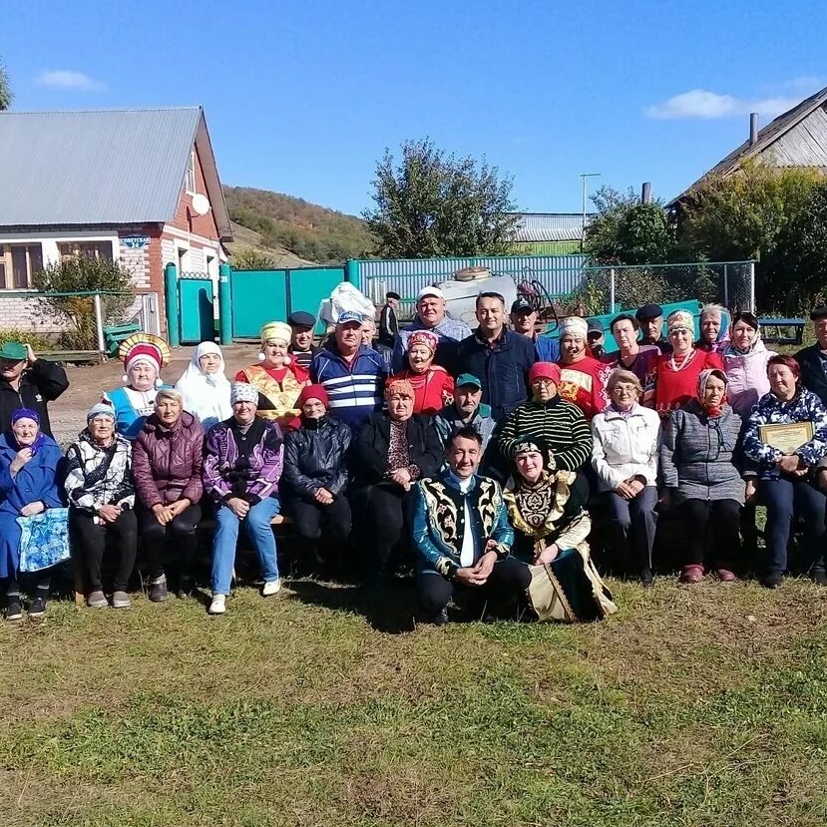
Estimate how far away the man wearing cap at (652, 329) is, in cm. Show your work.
Edge pixels: (649, 303), (656, 349)
True size ≈ 34.1 cm
Size in the image = √((656 − 649)² + (349 − 303)²) = 47 px
Focal length ≈ 970 px
Depth = focal length × true size ÷ size in the image = 970 × 34.1 ÷ 47 = 703.8 cm
